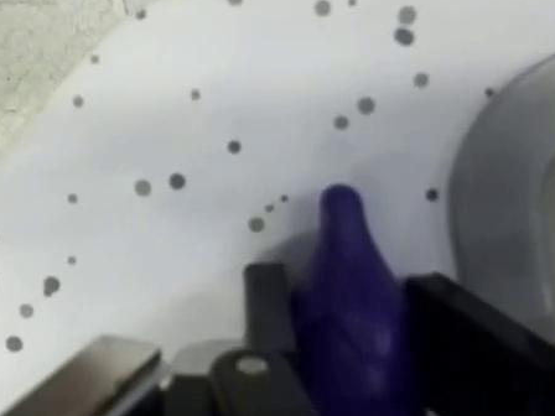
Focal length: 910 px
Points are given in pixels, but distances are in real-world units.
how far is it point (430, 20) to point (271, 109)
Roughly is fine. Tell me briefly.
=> 3 centimeters
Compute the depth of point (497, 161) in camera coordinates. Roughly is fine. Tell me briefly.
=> 16 centimeters.
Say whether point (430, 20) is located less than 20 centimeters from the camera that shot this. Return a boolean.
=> True
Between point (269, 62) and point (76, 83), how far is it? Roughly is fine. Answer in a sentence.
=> That's roughly 4 centimeters.
